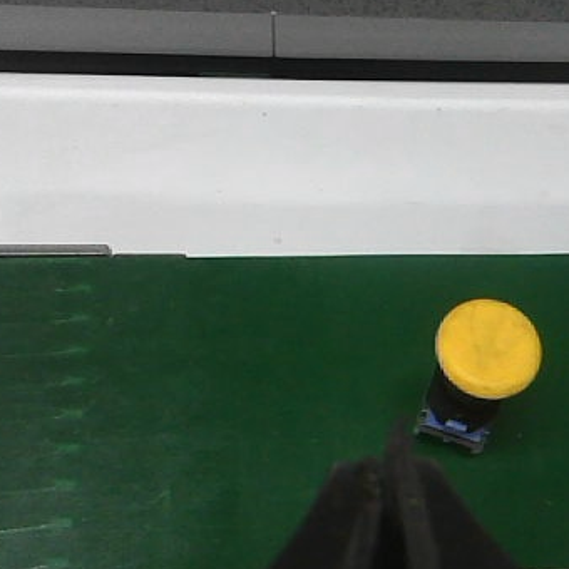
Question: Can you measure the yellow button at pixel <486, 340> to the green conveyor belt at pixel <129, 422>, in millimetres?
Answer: It comes to 154mm.

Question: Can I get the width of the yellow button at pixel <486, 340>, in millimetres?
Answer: I'd put it at 38mm.

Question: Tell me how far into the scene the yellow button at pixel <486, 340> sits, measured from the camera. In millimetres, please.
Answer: Close to 302mm.

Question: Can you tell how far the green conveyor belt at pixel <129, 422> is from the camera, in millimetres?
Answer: I'd estimate 344mm.

